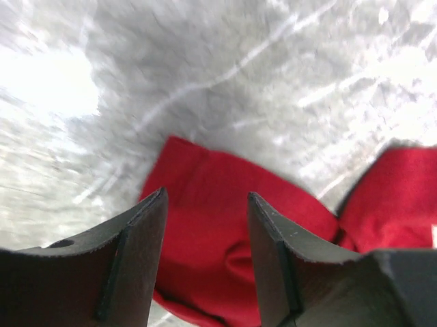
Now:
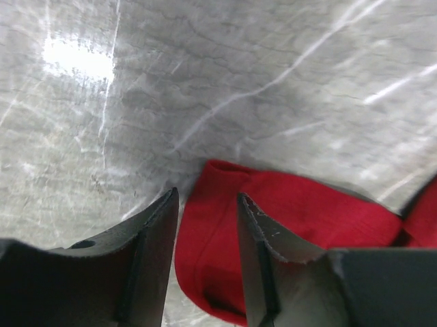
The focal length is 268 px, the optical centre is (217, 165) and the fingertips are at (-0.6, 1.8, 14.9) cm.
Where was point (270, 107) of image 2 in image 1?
[221, 100]
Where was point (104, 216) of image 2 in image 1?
[57, 197]
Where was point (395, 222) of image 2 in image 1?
[332, 221]
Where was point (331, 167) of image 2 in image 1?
[275, 162]
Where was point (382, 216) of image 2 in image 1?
[321, 214]
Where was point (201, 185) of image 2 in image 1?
[157, 170]
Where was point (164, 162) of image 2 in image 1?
[124, 144]
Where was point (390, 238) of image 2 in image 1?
[329, 236]
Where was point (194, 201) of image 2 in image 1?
[150, 185]
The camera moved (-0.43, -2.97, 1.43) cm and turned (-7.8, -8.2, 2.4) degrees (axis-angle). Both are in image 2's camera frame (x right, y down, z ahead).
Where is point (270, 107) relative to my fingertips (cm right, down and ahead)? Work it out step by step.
In image 1: (221, 100)
Lens distortion: small
Without the rotation = (221, 100) rotated by (7.8, 8.2, -2.4) degrees = (257, 58)
Disparity in y = 58 - 107 = -49 px
Pixels from centre = 58 - 165 = -107 px
Depth = (focal length * move down - pixels from centre * move ahead) / disparity = (268 * (-2.97) - (-107) * 1.43) / (-49) = (-795.96 - (-153.01)) / (-49) = -642.95 / (-49) = 13.1 cm
Right of the camera = (x - centre x) * depth / focal length = (270 - 217) * 13.1 / 268 = 2.6 cm
Down from the camera = (y - centre y) * depth / focal length = (107 - 165) * 13.1 / 268 = -2.8 cm
From the fingertips = (right, down, depth) - fingertips = (2.6, -2.8, 13.1) - (-0.6, 1.8, 14.9) = (3.2, -4.6, -1.8) cm
If I closed now, would that point be between the fingertips? no
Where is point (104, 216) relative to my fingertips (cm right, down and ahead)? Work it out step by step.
In image 1: (57, 197)
Lens distortion: small
Without the rotation = (57, 197) rotated by (7.8, 8.2, -2.4) degrees = (107, 165)
Disparity in y = 165 - 216 = -51 px
Pixels from centre = 165 - 165 = 0 px
Depth = (focal length * move down - pixels from centre * move ahead) / disparity = (268 * (-2.97) - 0 * 1.43) / (-51) = (-795.96 - 0) / (-51) = -795.96 / (-51) = 15.6 cm
Right of the camera = (x - centre x) * depth / focal length = (104 - 217) * 15.6 / 268 = -6.6 cm
Down from the camera = (y - centre y) * depth / focal length = (216 - 165) * 15.6 / 268 = 3.0 cm
From the fingertips = (right, down, depth) - fingertips = (-6.6, 3.0, 15.6) - (-0.6, 1.8, 14.9) = (-6.0, 1.2, 0.7) cm
If I closed now, would that point be between the fingertips? no
